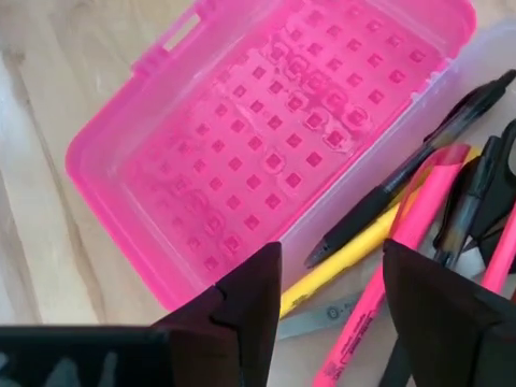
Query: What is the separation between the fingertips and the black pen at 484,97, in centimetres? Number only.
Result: 12.0
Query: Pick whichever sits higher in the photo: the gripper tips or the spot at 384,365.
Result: the gripper tips
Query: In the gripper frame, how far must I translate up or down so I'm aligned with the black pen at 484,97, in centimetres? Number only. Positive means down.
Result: -4.1
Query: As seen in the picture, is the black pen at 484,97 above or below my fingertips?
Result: above
